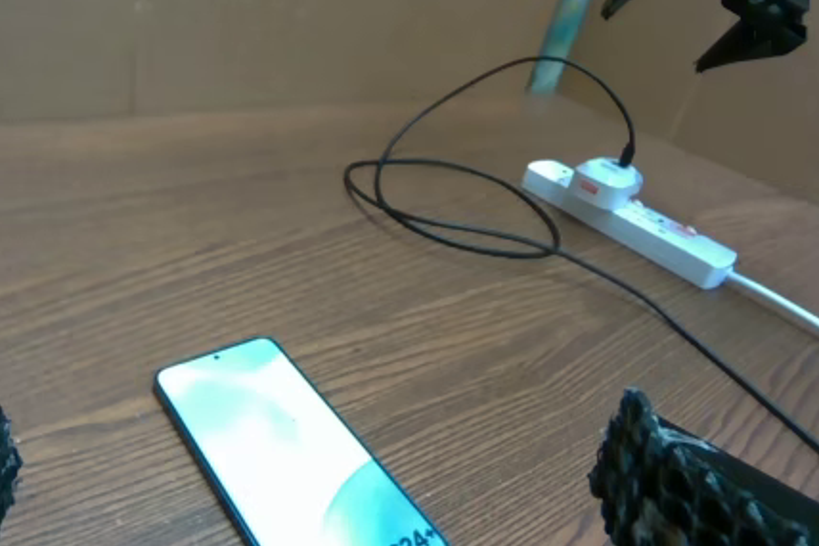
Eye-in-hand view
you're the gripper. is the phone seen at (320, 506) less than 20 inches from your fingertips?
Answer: Yes
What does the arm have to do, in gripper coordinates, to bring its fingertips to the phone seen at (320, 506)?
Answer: Right 0.1 inches, down 6.5 inches, forward 4.8 inches
